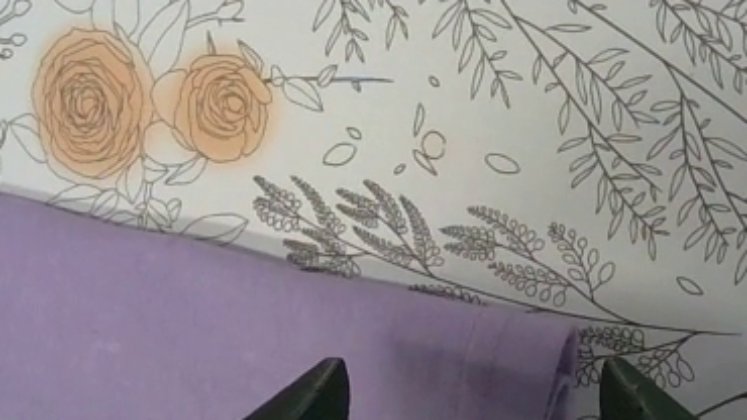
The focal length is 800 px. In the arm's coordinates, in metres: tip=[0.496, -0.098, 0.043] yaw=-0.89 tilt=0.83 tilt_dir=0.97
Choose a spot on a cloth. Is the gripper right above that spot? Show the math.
Cloth: at (31, 354)
Spot straight below the gripper: (495, 360)
Error right in the image ≈ -0.137 m
Error up in the image ≈ -0.009 m
Image right, in the arm's axes = (cos(yaw), sin(yaw)) = (cos(-0.89), sin(-0.89)) = (0.629, -0.777)
Image up, in the arm's axes = (-sin(yaw), cos(yaw)) = (0.777, 0.629)
Move = error right × image right + error up × image up = -0.137 × (0.629, -0.777) + (-0.009) × (0.777, 0.629) = (-0.093, 0.101) m
New position = tip + move = (0.496, -0.098) + (-0.093, 0.101) = (0.403, 0.003) m
Length of the move = √((-0.093)² + 0.101²) = 0.137 m
Lined up (within 0.02 m)? 0.137 ≥ 0.02, so no
